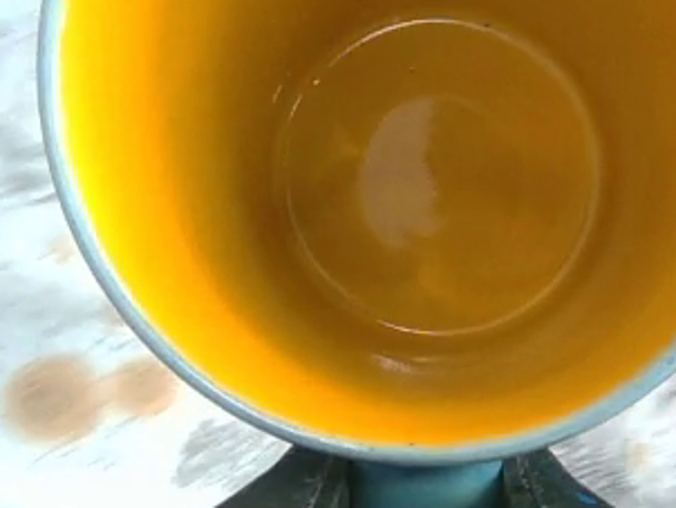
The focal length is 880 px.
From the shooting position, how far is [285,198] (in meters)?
0.17

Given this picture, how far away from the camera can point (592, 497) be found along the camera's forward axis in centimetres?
9.5

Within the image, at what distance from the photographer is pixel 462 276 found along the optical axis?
0.16 m

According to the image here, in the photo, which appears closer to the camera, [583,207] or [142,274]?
[142,274]

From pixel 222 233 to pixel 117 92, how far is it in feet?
0.10

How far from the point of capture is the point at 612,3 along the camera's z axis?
128 millimetres

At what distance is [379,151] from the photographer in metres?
0.16

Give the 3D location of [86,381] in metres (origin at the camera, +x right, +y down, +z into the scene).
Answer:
(-0.113, 0.058, 0.407)

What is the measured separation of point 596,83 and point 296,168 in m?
0.06

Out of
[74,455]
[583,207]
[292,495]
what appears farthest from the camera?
[74,455]

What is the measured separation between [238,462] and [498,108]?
0.31m

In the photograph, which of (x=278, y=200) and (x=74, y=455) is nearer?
(x=278, y=200)

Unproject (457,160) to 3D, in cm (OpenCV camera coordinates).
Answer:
(2.2, -1.7, 16.0)

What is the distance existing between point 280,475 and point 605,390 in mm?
40

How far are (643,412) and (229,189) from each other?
48.9cm

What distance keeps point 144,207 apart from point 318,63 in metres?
0.06

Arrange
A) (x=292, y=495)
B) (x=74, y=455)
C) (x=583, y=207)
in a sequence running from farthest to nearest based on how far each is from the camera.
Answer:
(x=74, y=455) > (x=583, y=207) > (x=292, y=495)

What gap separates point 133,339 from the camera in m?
0.42

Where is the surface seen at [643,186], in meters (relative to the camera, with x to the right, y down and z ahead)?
(0.048, -0.011, 0.134)

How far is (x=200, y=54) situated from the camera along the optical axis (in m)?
0.13

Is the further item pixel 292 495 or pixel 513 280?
pixel 513 280

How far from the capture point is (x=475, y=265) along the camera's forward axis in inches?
6.32

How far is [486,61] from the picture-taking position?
0.16 metres
